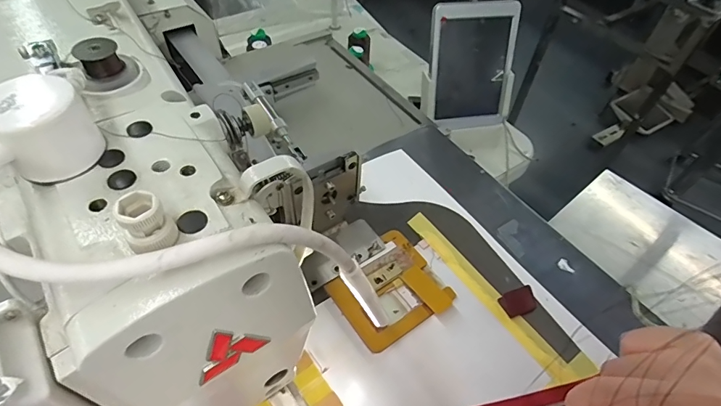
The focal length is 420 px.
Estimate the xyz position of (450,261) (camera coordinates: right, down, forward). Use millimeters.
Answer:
(106, 69, 484)

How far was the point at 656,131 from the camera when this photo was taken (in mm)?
2109

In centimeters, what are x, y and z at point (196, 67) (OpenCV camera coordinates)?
(-23.9, -19.6, 61.5)

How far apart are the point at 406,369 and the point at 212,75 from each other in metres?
0.472

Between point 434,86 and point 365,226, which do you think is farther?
point 434,86

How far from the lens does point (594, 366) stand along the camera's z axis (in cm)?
41.2

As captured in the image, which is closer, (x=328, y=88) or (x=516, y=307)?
(x=516, y=307)

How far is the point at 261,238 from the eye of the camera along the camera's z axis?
0.586ft

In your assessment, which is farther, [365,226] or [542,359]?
[365,226]

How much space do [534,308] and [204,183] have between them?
38.3cm

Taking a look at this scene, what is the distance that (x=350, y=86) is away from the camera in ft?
2.337

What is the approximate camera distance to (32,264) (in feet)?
0.513

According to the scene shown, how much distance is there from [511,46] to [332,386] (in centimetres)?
59.4

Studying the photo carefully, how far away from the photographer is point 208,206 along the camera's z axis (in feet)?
0.631

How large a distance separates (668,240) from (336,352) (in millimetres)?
840

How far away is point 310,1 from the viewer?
0.972m

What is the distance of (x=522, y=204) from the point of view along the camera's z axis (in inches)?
21.45

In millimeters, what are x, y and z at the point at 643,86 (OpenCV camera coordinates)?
(1509, -622, 2202)

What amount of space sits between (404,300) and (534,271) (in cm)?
16.3

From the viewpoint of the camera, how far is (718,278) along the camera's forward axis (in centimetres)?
80.8

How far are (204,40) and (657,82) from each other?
2.425 meters

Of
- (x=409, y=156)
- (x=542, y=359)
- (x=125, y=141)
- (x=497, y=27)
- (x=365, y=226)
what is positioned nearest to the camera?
(x=125, y=141)

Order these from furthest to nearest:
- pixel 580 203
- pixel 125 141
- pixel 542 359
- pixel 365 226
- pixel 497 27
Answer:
1. pixel 580 203
2. pixel 497 27
3. pixel 365 226
4. pixel 542 359
5. pixel 125 141
